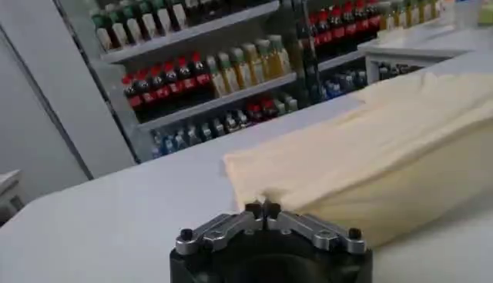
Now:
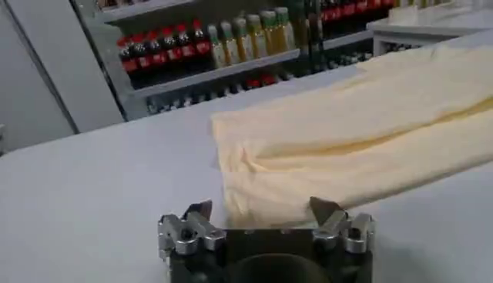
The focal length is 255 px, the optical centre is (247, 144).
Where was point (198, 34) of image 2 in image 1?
[198, 66]
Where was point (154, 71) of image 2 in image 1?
[158, 104]
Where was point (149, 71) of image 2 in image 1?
[153, 105]
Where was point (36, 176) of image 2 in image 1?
[63, 226]
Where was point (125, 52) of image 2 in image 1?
[130, 89]
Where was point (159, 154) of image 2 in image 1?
[177, 198]
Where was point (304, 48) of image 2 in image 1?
[300, 72]
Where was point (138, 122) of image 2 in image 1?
[151, 164]
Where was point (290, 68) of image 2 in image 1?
[288, 90]
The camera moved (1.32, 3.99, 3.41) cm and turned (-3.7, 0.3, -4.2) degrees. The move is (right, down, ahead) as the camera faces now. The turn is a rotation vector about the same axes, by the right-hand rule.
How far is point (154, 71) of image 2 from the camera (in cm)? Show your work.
In image 1: (158, 104)
Lens distortion: small
Without the rotation = (158, 104) rotated by (3.7, -0.3, 4.2) degrees = (159, 80)
Disparity in y = 80 - 71 = 9 px, too small to triangulate
Estimated depth: about 125.6 cm
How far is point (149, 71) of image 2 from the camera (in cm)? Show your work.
In image 1: (153, 105)
Lens distortion: small
Without the rotation = (153, 105) rotated by (3.7, -0.3, 4.2) degrees = (154, 81)
Disparity in y = 81 - 71 = 10 px
Pixels from centre = 81 - 144 = -63 px
Depth = (focal length * move down - pixels from centre * move ahead) / disparity = (255 * 3.99 - (-63) * 3.41) / 10 = (1017.45 - (-214.83)) / 10 = 1232.28 / 10 = 123.2 cm
